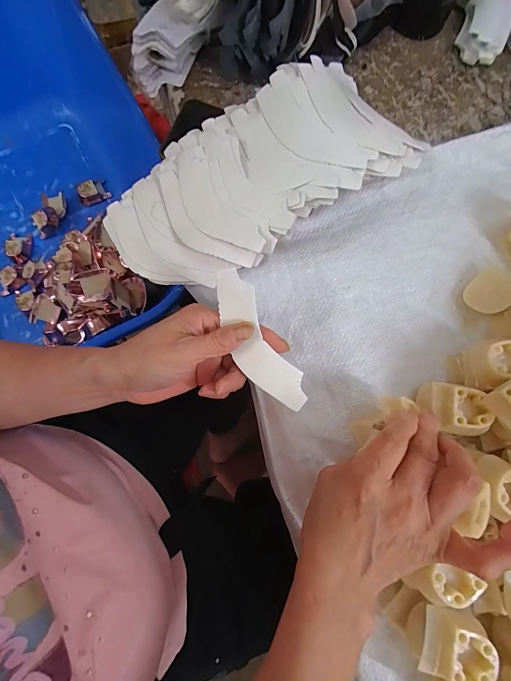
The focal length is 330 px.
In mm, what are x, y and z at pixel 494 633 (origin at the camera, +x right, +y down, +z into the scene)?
(180, 221, 250)

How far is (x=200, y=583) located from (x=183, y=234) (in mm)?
421

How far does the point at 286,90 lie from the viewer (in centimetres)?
30.2

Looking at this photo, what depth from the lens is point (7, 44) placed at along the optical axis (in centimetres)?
54.3

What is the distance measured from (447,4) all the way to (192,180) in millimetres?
341

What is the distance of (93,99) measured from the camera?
584mm

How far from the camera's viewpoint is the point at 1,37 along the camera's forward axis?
53.3 cm

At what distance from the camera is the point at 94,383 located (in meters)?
0.254

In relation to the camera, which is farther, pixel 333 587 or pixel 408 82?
pixel 408 82

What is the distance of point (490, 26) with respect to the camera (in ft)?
1.180

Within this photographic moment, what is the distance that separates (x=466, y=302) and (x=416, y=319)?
4.8 centimetres

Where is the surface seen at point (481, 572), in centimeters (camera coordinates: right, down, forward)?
(12.2, 12.5, 17.9)

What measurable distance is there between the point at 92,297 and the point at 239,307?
0.282 meters

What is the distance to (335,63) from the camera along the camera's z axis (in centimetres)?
36.5

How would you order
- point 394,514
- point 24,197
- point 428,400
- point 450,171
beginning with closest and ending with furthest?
1. point 394,514
2. point 428,400
3. point 450,171
4. point 24,197

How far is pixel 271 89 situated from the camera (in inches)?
12.04

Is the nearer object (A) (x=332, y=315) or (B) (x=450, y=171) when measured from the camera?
(A) (x=332, y=315)

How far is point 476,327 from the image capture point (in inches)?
12.40

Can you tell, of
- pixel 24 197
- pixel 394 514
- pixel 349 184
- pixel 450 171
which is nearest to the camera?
pixel 394 514

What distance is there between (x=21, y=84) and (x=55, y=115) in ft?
0.202

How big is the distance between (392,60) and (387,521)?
470 mm

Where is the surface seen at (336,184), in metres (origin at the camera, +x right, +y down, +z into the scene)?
(0.073, -0.142, 0.303)

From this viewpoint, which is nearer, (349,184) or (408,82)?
(349,184)
